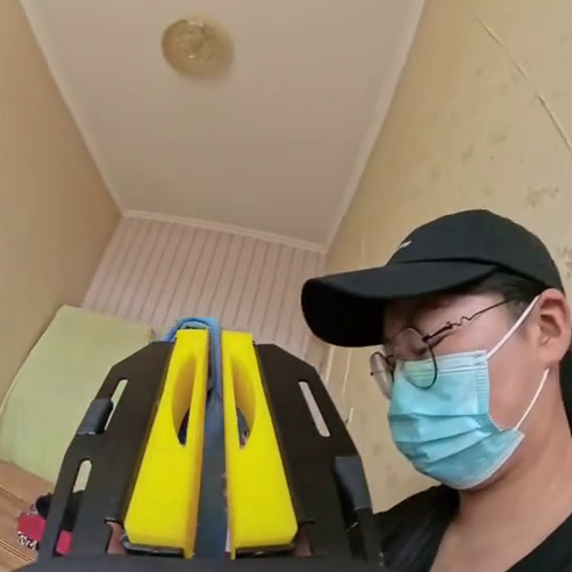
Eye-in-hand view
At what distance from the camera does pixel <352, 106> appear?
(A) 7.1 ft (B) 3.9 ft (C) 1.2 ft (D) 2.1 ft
A
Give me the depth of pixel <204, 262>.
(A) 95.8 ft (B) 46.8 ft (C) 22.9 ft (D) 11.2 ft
D
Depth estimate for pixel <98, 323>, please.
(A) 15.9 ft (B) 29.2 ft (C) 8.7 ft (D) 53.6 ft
C
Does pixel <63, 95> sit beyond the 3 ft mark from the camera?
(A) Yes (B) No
A
